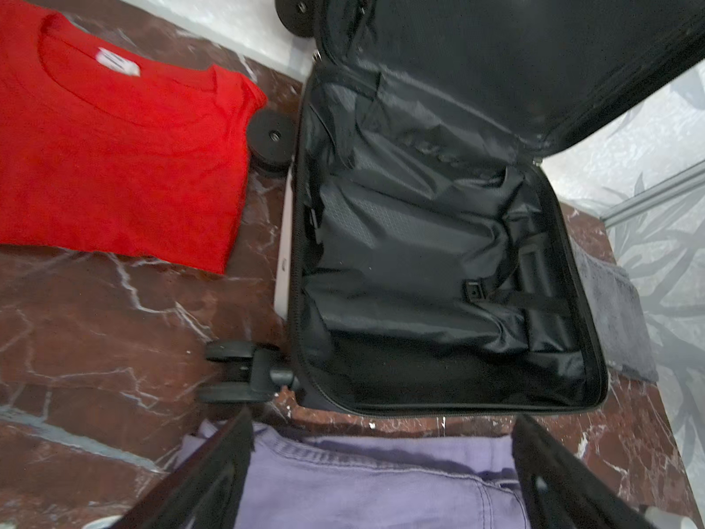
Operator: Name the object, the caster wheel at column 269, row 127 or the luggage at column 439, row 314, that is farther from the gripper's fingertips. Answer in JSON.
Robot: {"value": "caster wheel"}
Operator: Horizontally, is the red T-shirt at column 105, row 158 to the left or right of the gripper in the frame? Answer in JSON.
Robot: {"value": "left"}
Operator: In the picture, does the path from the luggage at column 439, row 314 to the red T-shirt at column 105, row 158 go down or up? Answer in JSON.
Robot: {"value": "up"}
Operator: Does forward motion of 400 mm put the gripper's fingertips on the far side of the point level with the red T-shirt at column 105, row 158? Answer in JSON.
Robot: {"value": true}
